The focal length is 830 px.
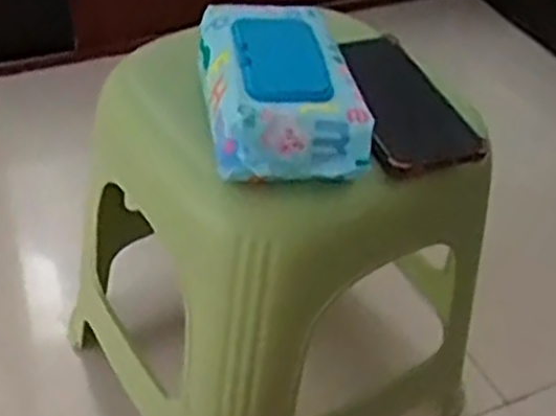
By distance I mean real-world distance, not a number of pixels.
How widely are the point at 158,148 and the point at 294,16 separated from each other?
144 millimetres

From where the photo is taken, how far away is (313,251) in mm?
611

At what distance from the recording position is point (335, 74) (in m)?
0.598

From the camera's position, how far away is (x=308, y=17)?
632 mm

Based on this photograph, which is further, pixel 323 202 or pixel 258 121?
pixel 323 202

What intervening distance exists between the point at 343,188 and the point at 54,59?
779mm

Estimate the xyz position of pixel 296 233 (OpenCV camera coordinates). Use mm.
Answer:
(13, 18, 596)

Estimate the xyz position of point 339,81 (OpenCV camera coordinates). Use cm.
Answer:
(4.4, -9.1, 59.4)

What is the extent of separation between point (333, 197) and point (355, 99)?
7.1 centimetres

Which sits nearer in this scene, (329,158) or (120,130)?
(329,158)

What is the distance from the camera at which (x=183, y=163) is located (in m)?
0.610

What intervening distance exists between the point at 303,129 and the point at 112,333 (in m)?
0.344

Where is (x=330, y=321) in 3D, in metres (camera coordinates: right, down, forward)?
(0.058, 0.127, 0.928)

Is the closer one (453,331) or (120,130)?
(120,130)

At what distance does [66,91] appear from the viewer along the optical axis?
1.272 m

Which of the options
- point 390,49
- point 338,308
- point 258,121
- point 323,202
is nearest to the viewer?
point 258,121

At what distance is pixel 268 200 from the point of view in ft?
1.874

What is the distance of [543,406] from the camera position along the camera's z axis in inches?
35.92

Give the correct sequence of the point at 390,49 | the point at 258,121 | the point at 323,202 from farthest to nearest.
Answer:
1. the point at 390,49
2. the point at 323,202
3. the point at 258,121

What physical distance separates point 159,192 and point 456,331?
317 mm

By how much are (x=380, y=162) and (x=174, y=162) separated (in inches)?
5.93

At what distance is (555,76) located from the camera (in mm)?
1416

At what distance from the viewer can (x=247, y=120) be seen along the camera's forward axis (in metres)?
0.543
